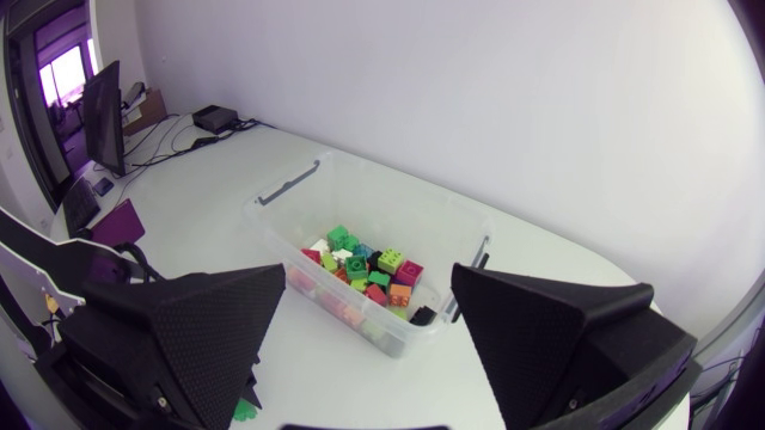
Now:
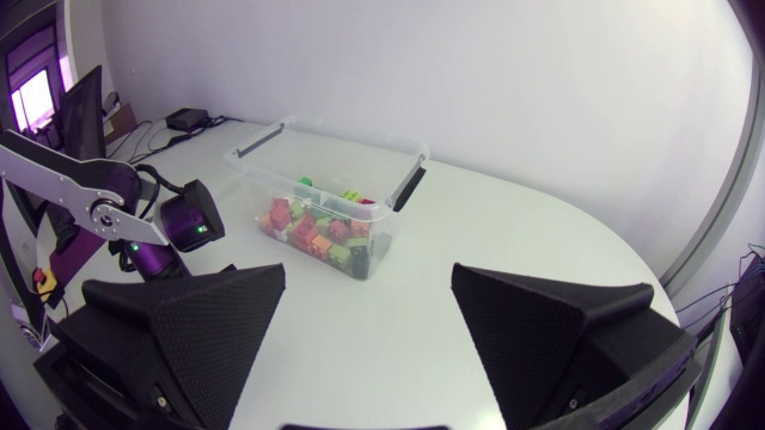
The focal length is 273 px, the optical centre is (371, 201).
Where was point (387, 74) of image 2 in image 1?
[444, 100]
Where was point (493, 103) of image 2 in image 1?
[559, 150]
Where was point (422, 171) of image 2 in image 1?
[486, 257]
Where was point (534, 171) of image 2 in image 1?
[589, 228]
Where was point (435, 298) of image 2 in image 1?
[471, 381]
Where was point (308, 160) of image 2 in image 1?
[346, 204]
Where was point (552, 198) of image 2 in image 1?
[601, 259]
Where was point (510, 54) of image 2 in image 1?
[587, 97]
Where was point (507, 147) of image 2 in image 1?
[566, 200]
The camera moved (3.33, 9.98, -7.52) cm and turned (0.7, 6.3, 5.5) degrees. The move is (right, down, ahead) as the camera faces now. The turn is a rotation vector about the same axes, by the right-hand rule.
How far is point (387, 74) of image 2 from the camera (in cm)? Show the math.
In image 1: (444, 100)
Lens distortion: too large to triangulate
Depth by eye: about 63.5 cm
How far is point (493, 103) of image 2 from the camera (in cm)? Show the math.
In image 1: (559, 150)
Lens distortion: too large to triangulate
Depth by eye: about 56.5 cm
